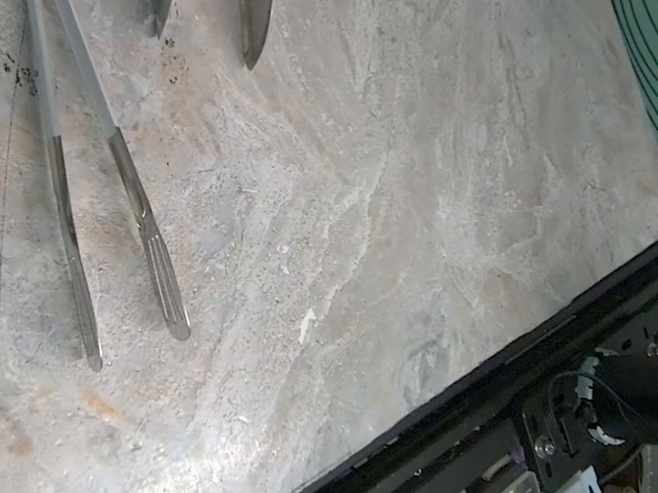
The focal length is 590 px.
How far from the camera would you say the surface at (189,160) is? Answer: 353 mm
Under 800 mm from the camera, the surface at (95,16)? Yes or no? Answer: yes
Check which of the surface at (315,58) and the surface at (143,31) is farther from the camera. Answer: the surface at (315,58)
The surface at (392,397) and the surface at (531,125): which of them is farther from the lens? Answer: the surface at (531,125)
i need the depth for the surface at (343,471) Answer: 398 mm
